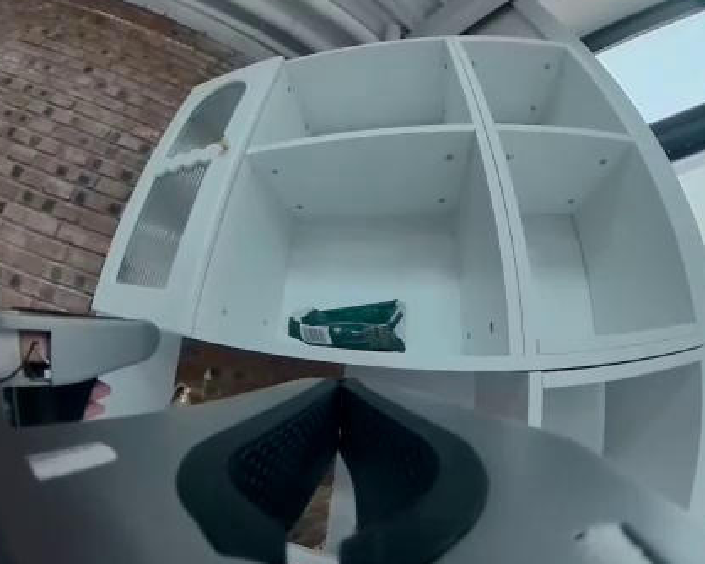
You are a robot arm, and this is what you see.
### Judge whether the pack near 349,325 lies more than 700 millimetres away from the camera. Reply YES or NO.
NO.

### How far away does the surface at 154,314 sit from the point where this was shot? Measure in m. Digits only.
0.314

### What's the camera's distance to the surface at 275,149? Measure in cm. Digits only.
37.3

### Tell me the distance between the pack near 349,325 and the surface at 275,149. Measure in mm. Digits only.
302

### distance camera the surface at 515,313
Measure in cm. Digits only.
23.5

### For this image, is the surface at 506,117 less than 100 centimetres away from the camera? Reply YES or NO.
YES.

